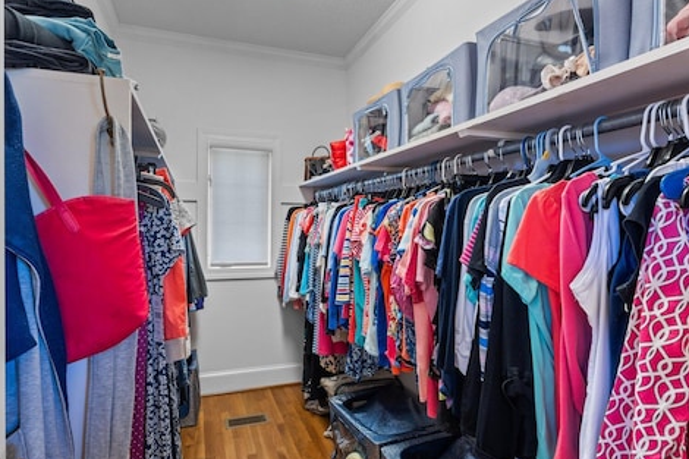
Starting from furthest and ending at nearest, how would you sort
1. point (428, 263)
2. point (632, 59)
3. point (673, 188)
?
point (428, 263)
point (632, 59)
point (673, 188)

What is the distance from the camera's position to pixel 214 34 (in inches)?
106

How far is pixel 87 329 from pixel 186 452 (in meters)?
1.70

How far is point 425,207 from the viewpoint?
4.44 feet

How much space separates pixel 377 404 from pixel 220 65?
2.66 meters

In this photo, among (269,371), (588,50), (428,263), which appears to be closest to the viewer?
(588,50)

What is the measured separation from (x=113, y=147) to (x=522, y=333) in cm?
111

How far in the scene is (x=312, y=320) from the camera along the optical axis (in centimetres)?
238

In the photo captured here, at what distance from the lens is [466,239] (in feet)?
3.67

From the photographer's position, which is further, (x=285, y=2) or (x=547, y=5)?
(x=285, y=2)

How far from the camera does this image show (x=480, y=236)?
1.03 metres

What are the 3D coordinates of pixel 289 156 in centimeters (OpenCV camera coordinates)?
(-48, -62, 308)

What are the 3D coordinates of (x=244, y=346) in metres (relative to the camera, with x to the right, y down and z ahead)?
(-0.83, 0.96, 2.93)

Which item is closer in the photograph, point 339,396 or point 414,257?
point 414,257

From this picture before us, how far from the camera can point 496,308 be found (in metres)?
0.93

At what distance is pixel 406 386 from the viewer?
2289 mm

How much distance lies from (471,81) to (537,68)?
27 centimetres

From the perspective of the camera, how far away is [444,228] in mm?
1203

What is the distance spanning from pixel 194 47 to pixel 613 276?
3003mm

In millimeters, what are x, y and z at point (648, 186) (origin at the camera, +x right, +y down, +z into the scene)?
(562, -79, 724)

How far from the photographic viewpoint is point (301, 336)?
3134mm

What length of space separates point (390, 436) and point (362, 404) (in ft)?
1.30

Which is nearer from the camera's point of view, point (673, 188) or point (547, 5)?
point (673, 188)
